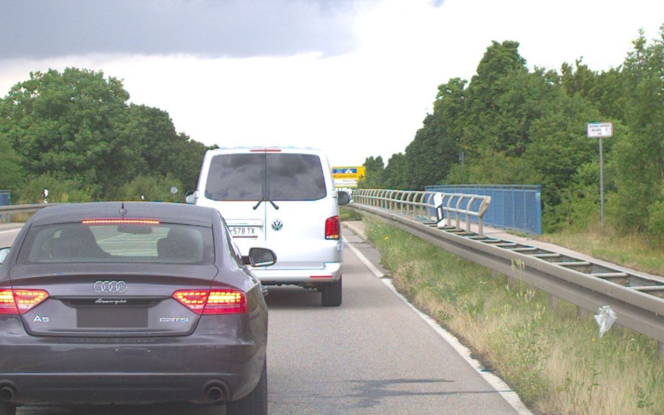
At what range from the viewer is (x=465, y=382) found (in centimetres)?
1475

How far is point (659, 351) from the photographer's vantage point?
1405 cm

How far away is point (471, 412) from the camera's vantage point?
12825 millimetres

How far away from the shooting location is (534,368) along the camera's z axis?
1295 centimetres

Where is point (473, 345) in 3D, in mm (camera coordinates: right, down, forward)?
(1314, 1270, 17838)

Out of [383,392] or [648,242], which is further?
[648,242]

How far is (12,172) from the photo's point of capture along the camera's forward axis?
75193mm

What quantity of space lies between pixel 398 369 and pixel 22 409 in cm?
486

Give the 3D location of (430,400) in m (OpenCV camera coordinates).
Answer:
(0.70, 1.35, 13.56)

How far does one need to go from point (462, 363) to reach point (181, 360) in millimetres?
5702

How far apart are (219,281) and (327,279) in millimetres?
11512

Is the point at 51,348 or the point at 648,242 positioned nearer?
the point at 51,348

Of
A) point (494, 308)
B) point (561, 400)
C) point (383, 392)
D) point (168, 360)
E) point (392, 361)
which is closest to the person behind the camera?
point (168, 360)

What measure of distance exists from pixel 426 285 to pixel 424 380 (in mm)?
11744

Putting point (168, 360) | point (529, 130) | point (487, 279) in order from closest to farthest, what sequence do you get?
1. point (168, 360)
2. point (487, 279)
3. point (529, 130)

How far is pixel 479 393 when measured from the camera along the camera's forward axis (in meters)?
13.9

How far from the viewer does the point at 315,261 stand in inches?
896

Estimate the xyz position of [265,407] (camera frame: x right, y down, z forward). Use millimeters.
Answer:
(-402, 1194, 11484)

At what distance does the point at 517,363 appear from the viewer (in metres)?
15.6

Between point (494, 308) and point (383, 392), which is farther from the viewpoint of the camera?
point (494, 308)

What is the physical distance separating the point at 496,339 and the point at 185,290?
6783 mm

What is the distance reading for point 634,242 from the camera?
4038 centimetres

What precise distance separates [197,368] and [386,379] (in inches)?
171
